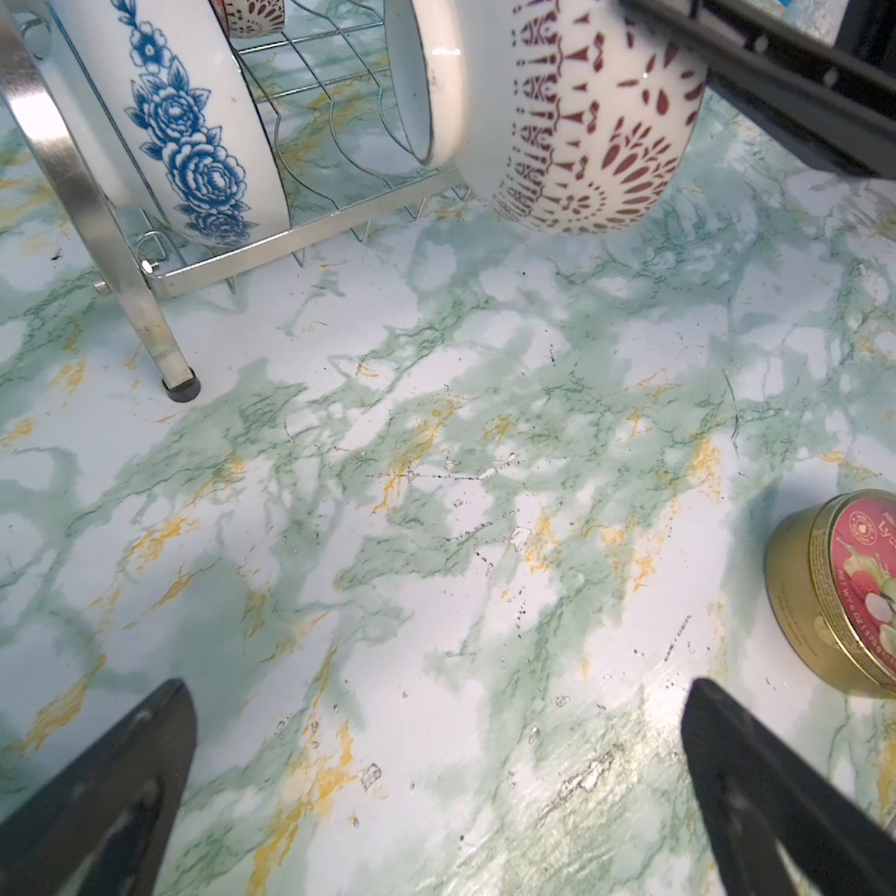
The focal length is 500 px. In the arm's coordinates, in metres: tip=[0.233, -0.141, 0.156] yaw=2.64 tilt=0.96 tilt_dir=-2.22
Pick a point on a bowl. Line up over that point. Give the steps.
Bowl: pixel (169, 82)
Where the gripper would land: (360, 699)
Error right in the picture: about -0.083 m
Error up in the picture: about 0.164 m
Picture right, in the arm's axes = (cos(yaw), sin(yaw)) = (cos(2.64), sin(2.64)) = (-0.877, 0.481)
Picture up, in the arm's axes = (-sin(yaw), cos(yaw)) = (-0.481, -0.877)
Move = error right * picture right + error up * picture up = -0.083 * (-0.877, 0.481) + 0.164 * (-0.481, -0.877) = (-0.006, -0.184) m
New position = tip + move = (0.233, -0.141) + (-0.006, -0.184) = (0.227, -0.325) m
Distance to move = sqrt((-0.006)^2 + (-0.184)^2) = 0.184 m
Lined up to begin with (within 0.02 m)? 0.184 >= 0.02, so no
